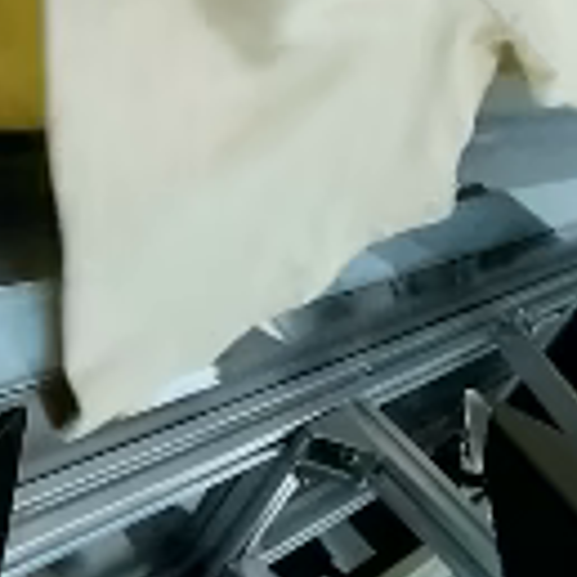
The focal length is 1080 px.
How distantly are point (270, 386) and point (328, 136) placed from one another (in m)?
0.158

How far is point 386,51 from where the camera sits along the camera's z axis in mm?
296

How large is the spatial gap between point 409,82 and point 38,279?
0.125 metres

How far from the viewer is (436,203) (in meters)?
0.401

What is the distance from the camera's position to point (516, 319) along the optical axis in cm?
61.8

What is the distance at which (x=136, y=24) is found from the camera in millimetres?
213

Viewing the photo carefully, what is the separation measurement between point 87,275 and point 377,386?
24.7 centimetres

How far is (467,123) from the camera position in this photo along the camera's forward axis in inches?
14.47

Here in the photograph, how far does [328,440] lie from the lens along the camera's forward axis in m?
0.447

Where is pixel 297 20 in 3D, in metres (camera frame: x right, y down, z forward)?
(0.002, -0.061, 0.242)

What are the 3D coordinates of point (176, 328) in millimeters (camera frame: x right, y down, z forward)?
(-34, 12, 326)

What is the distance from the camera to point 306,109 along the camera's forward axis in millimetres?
285

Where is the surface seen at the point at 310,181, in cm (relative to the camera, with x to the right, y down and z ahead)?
(0.7, -3.2, 31.8)

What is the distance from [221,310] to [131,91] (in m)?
0.121

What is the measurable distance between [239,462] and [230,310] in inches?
3.85

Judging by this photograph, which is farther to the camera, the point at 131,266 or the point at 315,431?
the point at 315,431

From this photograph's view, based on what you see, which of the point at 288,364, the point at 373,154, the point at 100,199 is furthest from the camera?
the point at 288,364

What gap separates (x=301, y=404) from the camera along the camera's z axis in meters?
0.448

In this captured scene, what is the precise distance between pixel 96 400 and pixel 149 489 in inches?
2.99

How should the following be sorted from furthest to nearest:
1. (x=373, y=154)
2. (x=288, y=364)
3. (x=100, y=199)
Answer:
(x=288, y=364)
(x=373, y=154)
(x=100, y=199)

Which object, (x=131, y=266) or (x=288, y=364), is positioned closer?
(x=131, y=266)

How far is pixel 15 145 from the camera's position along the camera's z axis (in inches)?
9.55
